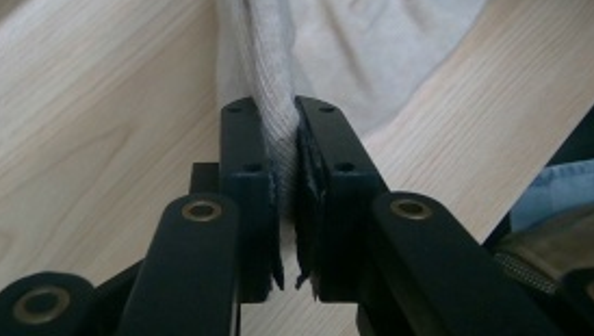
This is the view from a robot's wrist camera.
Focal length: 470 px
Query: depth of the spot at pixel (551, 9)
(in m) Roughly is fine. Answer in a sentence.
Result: The distance between the lens and the spot at pixel (551, 9) is 0.21 metres.
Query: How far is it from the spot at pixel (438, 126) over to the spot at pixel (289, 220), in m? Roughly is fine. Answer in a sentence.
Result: Taking depth into account, the spot at pixel (438, 126) and the spot at pixel (289, 220) are 0.11 metres apart.
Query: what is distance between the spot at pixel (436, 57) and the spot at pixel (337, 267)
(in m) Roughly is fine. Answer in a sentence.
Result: The Euclidean distance from the spot at pixel (436, 57) to the spot at pixel (337, 267) measures 0.12 metres.
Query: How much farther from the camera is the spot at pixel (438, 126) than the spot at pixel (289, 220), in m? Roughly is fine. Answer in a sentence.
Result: Depth-wise, the spot at pixel (438, 126) exceeds the spot at pixel (289, 220) by 0.09 metres.
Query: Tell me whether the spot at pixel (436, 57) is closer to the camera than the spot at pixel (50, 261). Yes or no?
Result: No.
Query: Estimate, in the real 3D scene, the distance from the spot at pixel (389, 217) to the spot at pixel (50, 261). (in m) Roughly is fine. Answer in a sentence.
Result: Between the spot at pixel (389, 217) and the spot at pixel (50, 261), the distance is 0.11 metres.
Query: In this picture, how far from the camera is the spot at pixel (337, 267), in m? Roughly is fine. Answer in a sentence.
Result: Relative to the camera, the spot at pixel (337, 267) sits at a depth of 0.09 metres.
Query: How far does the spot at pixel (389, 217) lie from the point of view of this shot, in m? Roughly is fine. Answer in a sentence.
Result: The spot at pixel (389, 217) lies at roughly 0.08 metres from the camera.
